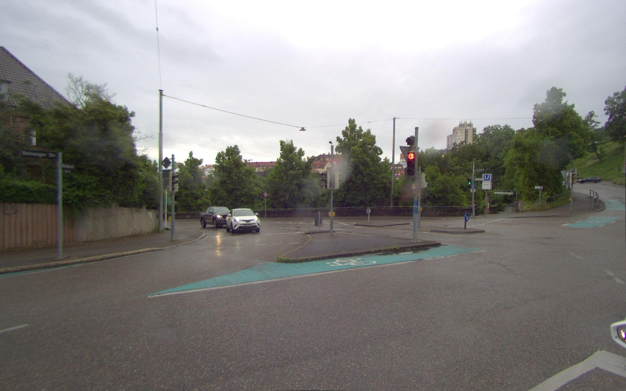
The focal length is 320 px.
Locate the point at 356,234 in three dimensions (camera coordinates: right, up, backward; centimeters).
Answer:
(177, -152, -1391)

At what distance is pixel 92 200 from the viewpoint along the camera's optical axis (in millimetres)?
14065

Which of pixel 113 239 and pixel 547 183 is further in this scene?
pixel 547 183

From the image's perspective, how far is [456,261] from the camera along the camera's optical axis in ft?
26.2

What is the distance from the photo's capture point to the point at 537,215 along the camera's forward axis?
22.3 metres

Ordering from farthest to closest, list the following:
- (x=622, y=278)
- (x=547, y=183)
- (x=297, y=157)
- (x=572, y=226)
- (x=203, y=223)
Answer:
1. (x=297, y=157)
2. (x=547, y=183)
3. (x=203, y=223)
4. (x=572, y=226)
5. (x=622, y=278)

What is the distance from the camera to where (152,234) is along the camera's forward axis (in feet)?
55.7

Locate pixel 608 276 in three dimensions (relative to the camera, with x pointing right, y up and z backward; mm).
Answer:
(5665, -1461, -6206)

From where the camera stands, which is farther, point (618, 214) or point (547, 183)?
point (547, 183)

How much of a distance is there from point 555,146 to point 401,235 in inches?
1150

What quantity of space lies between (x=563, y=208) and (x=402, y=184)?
13.3 metres

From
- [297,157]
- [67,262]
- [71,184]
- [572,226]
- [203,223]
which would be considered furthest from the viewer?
[297,157]

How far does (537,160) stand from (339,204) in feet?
66.8

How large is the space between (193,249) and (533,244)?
37.9ft

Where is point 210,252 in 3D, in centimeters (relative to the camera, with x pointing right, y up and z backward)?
(-341, -169, -1045)

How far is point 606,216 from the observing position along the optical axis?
1997 cm

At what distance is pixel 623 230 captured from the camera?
13392 mm

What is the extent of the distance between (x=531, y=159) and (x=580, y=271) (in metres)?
30.0

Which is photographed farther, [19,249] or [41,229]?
[41,229]

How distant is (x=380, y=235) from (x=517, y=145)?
29159 millimetres

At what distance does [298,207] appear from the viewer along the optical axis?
38.1 m

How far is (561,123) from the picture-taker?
32054 mm

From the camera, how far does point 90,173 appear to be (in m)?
14.0
